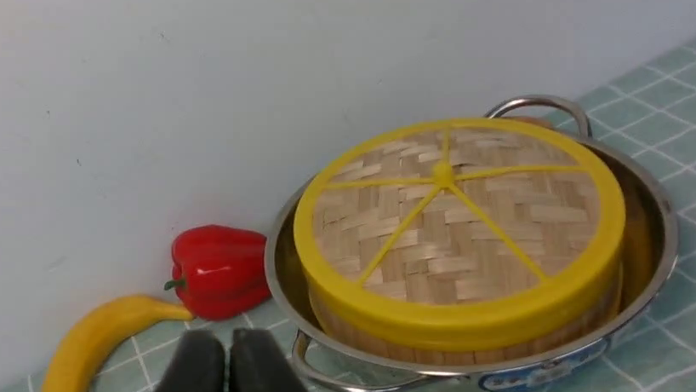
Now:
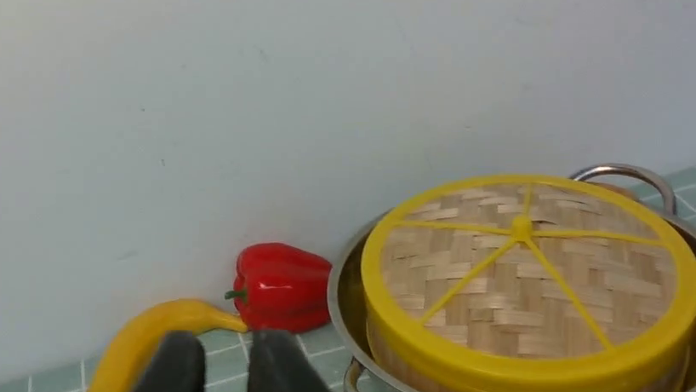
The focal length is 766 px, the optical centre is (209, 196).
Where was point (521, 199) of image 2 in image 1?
[440, 145]
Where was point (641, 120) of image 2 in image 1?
[545, 48]
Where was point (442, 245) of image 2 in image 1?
[369, 202]
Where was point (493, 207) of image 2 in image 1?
[414, 157]
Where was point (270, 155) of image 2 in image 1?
[187, 137]
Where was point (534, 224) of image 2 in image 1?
[456, 168]
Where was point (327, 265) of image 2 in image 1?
[261, 239]
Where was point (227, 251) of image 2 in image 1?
[160, 242]
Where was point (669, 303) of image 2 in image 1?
[595, 226]
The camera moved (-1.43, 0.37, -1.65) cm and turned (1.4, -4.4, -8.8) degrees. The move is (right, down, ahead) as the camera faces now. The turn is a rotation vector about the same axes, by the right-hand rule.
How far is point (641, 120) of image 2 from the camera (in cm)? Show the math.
In image 1: (545, 48)
Lens distortion: small
Without the rotation = (545, 48) rotated by (-1.4, 4.4, 8.8) degrees = (634, 121)
Disparity in x = 634 - 641 = -7 px, too small to triangulate
Depth ≈ 70.5 cm
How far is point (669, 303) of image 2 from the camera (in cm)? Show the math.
In image 1: (595, 226)
Lens distortion: small
Without the rotation = (595, 226) rotated by (-1.4, 4.4, 8.8) degrees = (661, 312)
Disparity in y = 312 - 303 = 9 px, too small to triangulate
Depth ≈ 48.2 cm
